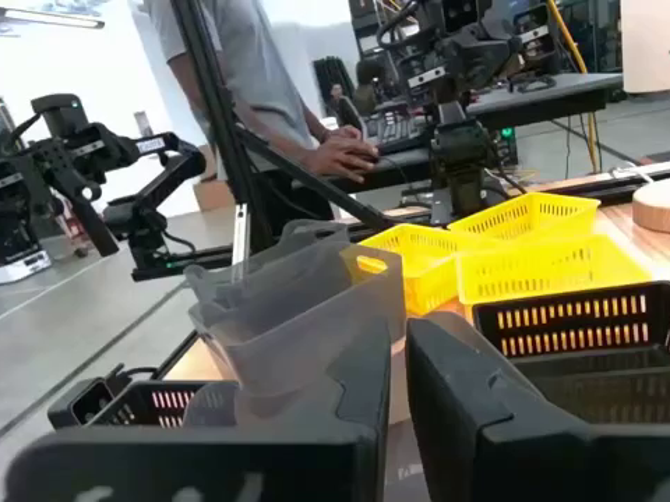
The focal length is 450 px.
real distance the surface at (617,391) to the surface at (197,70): 0.673 meters
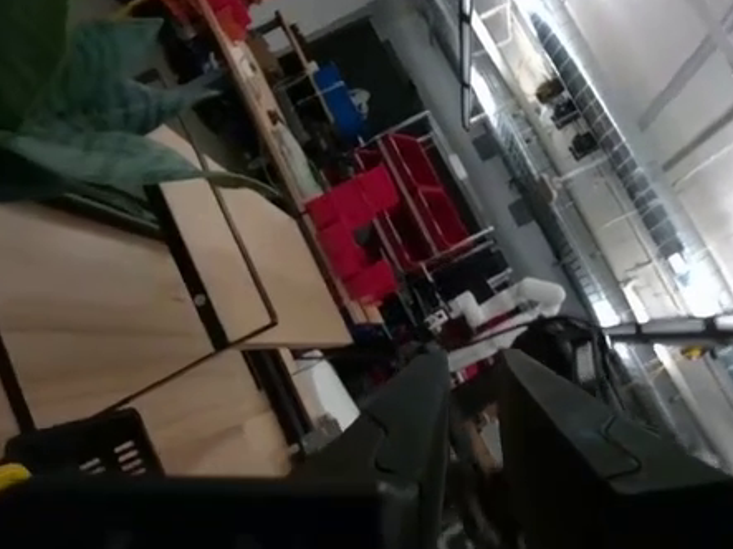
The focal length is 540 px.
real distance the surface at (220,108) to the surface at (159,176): 3.340 meters
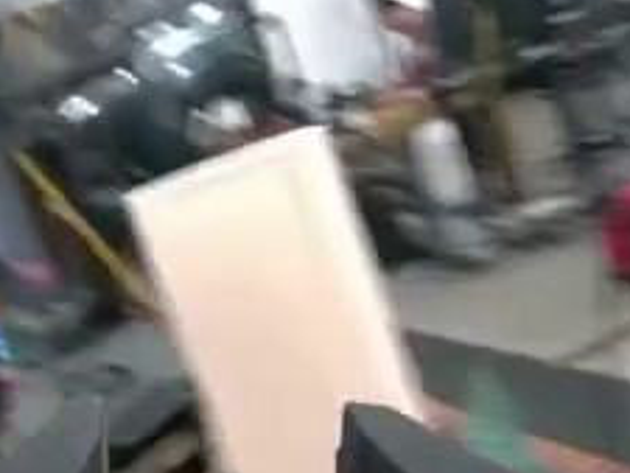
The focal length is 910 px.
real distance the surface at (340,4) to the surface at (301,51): 0.346 meters
